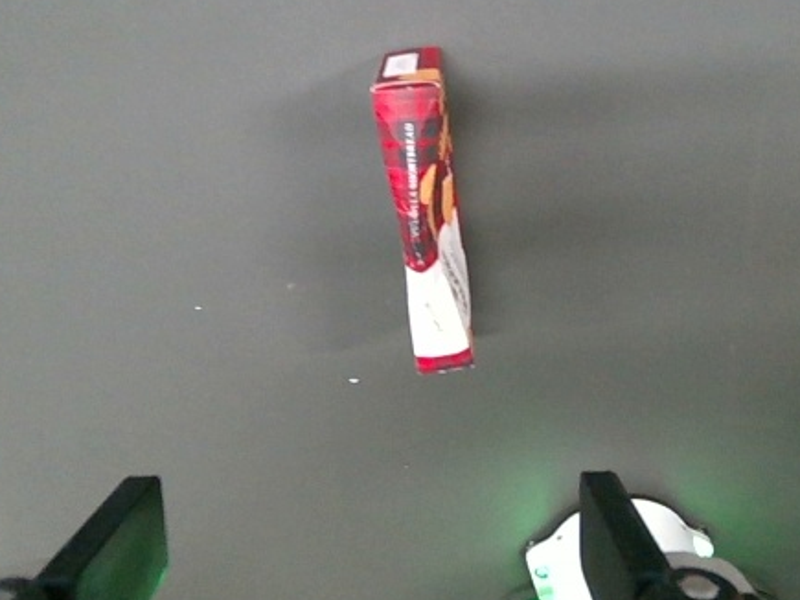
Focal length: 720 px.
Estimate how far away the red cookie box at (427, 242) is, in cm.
50.4
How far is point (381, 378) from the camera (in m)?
0.648
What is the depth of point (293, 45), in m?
0.516
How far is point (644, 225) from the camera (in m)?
0.583
